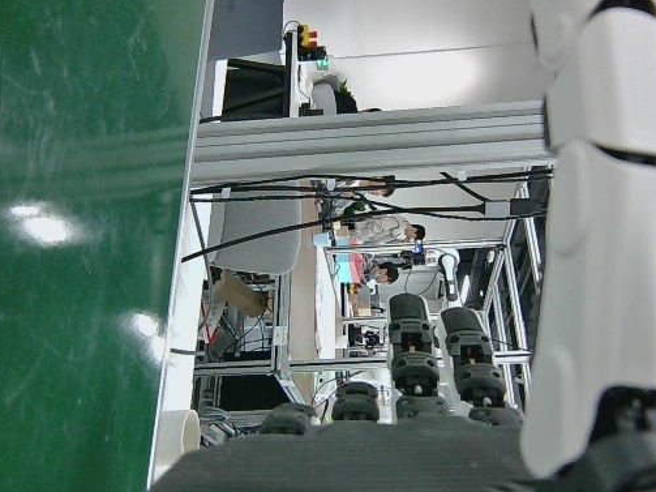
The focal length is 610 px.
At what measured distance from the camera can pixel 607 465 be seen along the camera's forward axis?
14.9 cm

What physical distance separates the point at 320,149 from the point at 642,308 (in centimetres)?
44.6

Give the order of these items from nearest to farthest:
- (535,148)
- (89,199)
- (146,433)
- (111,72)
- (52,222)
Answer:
(52,222) → (89,199) → (111,72) → (146,433) → (535,148)

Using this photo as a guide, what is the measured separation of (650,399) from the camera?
157mm

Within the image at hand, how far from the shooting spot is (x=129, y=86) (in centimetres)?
32.3

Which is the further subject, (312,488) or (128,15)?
(128,15)

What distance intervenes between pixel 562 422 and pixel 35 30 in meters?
0.227

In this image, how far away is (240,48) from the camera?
123.4cm

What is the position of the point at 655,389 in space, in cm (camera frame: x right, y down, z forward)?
(8.7, 3.8, 15.7)

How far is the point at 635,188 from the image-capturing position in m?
0.167

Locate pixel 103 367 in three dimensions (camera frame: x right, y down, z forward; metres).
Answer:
(-0.101, 0.055, 0.278)

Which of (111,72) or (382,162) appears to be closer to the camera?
(111,72)

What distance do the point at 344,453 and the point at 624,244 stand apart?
0.108m

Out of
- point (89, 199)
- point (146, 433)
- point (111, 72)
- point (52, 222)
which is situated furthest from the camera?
point (146, 433)

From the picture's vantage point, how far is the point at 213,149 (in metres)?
0.595

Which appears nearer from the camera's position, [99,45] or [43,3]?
[43,3]

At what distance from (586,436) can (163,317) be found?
25.9 centimetres

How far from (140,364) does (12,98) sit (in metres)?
0.156

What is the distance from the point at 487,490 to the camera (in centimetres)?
17.4

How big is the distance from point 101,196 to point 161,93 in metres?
0.115

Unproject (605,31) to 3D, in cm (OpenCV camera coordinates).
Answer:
(8.7, -6.7, 18.7)

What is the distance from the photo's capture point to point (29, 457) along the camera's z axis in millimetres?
215

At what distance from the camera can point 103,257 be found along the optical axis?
0.926 feet
